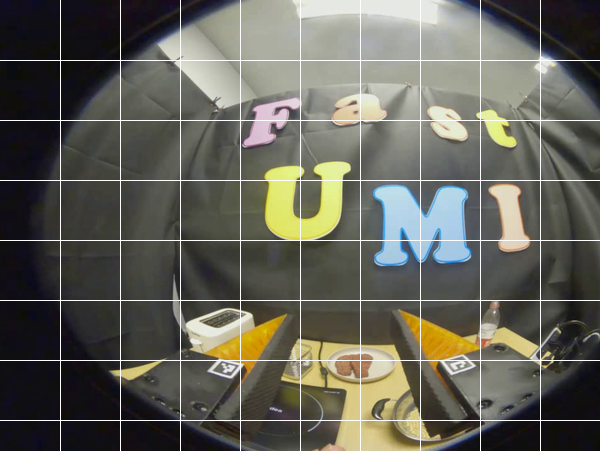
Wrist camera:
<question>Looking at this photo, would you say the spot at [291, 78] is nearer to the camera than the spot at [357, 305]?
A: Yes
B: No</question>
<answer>B</answer>
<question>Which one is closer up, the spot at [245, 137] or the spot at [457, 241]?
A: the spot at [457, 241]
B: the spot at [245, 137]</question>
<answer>A</answer>
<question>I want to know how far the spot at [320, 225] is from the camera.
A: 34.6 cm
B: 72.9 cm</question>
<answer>B</answer>
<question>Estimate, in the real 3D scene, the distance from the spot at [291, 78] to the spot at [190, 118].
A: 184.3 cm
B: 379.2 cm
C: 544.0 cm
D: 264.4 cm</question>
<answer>A</answer>
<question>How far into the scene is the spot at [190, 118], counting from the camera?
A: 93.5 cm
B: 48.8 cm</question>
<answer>A</answer>
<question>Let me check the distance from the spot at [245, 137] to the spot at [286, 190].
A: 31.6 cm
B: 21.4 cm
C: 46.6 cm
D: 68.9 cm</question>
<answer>C</answer>
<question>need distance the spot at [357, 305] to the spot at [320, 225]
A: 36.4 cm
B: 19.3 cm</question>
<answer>A</answer>
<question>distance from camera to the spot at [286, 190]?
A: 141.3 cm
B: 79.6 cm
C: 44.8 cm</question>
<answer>B</answer>
